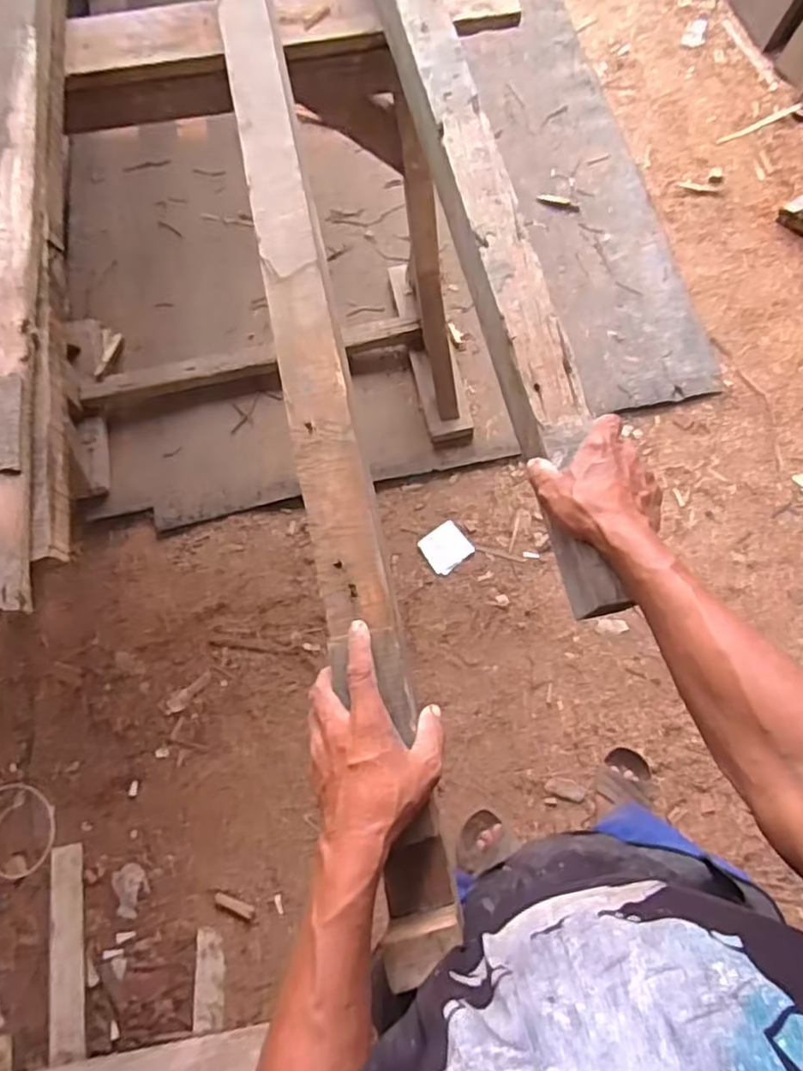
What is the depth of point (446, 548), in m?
1.500
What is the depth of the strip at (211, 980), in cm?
127.6
